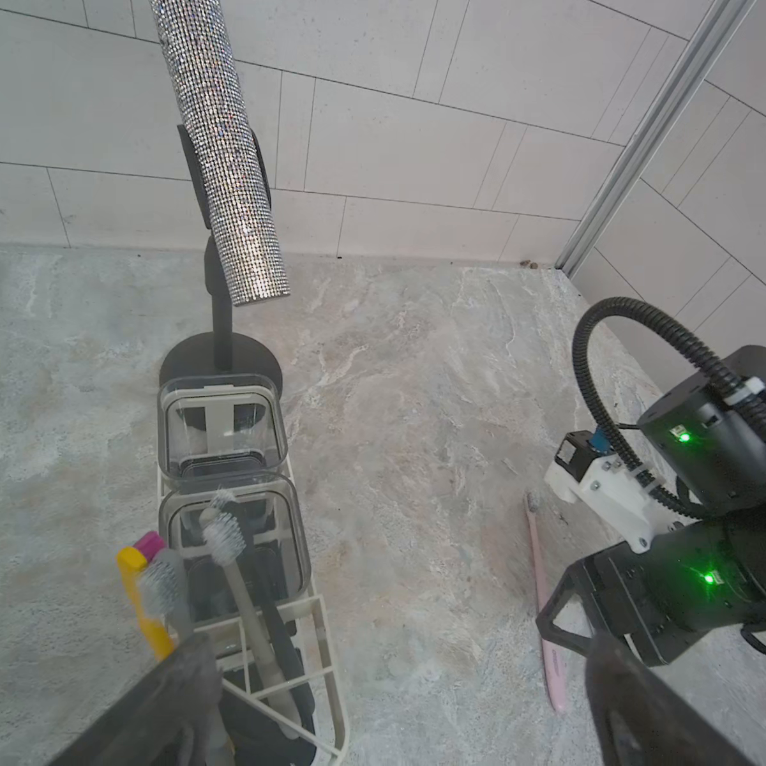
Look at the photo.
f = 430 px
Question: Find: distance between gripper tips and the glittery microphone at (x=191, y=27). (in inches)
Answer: approx. 11.8 inches

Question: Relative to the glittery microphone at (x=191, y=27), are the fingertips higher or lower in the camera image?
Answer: lower

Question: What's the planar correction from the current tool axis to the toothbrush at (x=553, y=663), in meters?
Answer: right 0.127 meters, down 0.255 meters

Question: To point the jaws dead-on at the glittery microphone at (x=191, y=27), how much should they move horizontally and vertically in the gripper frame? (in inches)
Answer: left 4.5 inches, up 6.0 inches

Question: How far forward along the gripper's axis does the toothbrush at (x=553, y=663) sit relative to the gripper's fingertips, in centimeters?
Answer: approx. 16.4 centimeters

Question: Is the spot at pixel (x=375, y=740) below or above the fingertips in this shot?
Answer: below

